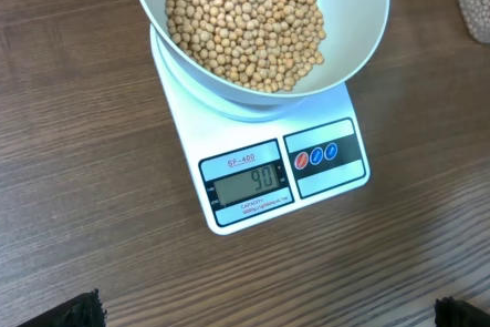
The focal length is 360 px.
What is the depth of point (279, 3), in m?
0.276
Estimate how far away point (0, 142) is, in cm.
25.9
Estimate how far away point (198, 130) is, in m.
0.278
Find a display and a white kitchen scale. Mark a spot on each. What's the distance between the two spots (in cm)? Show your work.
Display: at (253, 182), depth ≈ 29.1 cm
White kitchen scale: at (275, 157), depth ≈ 29.6 cm
Gap in the image plane ≈ 2.7 cm
Depth gap = 29.6 − 29.1 = 0.5 cm
Straight-line distance = √(gap in the image plane² + depth gap²) = √(2.7² + 0.5²) = 2.7 cm
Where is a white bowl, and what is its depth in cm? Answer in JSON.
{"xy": [355, 8], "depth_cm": 26.7}
